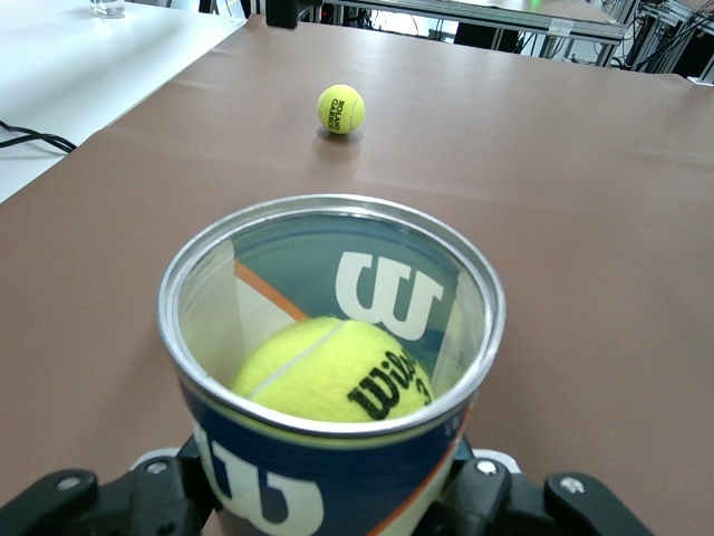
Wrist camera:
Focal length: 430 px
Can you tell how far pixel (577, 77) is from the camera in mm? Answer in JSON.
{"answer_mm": 1009}
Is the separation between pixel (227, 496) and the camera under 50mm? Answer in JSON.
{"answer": false}
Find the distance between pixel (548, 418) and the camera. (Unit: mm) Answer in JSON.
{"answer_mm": 315}
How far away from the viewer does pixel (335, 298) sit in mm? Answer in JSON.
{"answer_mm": 150}
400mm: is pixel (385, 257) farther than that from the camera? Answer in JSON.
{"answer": false}
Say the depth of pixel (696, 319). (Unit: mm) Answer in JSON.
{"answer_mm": 412}
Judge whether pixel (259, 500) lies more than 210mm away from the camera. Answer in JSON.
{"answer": false}
